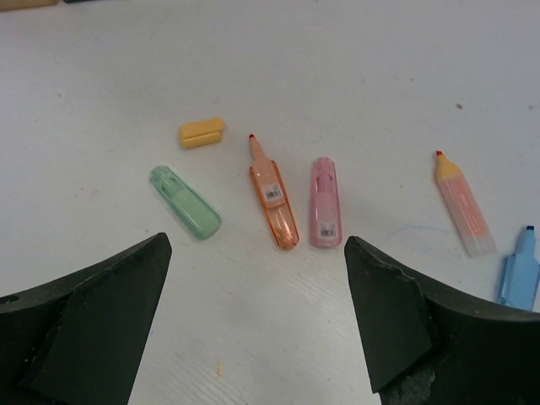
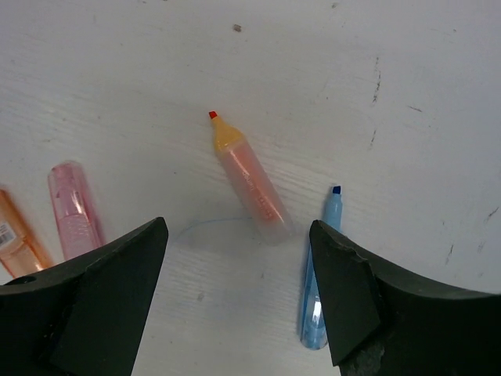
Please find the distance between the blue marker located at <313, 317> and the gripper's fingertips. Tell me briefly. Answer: 110 millimeters.
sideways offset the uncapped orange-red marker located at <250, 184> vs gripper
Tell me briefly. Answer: Approximately 6 millimeters to the right.
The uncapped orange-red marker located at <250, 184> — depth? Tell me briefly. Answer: It's roughly 210 millimeters from the lens.
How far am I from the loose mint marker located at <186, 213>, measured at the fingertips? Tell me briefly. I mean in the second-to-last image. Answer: I'd put it at 162 millimeters.
